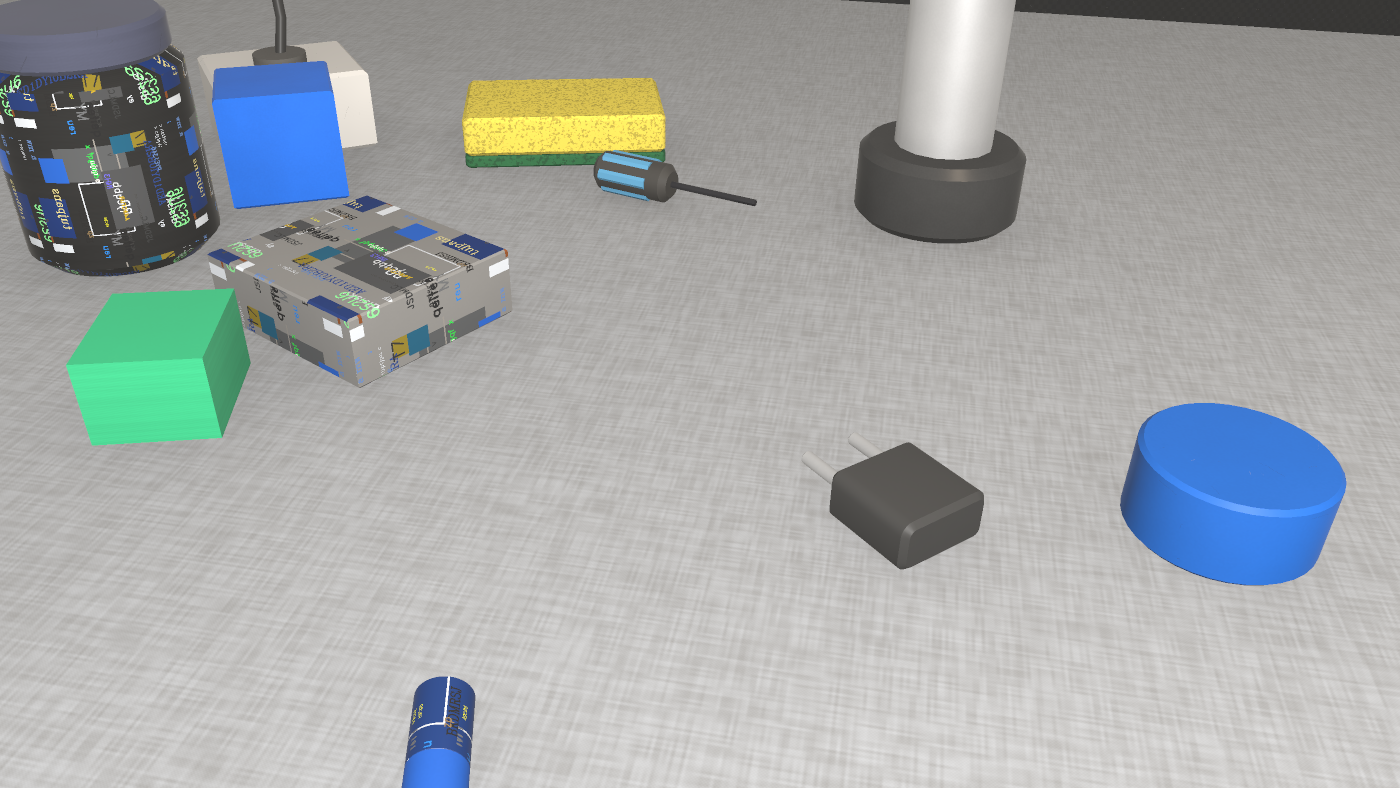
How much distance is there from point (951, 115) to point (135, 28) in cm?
32.9

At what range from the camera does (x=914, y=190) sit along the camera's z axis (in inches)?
19.56

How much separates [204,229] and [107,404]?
14.5 cm

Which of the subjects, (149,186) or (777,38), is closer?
(149,186)

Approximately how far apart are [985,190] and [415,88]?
364 millimetres

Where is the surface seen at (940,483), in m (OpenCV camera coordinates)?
(0.070, 0.026, 0.329)

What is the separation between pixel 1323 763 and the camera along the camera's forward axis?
267 millimetres

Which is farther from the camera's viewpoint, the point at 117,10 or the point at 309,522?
the point at 117,10

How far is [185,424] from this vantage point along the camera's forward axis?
0.366 m

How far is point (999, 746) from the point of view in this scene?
26.9 cm

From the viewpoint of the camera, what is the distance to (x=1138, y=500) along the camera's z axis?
33.1cm

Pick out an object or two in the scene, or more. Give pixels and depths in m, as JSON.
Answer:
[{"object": "box", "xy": [364, 287], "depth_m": 0.403}, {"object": "cube", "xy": [279, 134], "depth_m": 0.515}]

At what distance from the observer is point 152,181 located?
0.452 metres

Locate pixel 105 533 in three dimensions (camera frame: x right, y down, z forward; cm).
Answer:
(-17.2, 4.0, 32.9)

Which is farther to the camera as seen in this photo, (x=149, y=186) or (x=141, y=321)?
(x=149, y=186)

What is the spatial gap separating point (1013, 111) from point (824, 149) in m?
0.137

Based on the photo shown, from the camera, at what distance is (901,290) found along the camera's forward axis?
47.0 cm

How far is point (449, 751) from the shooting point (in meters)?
0.248
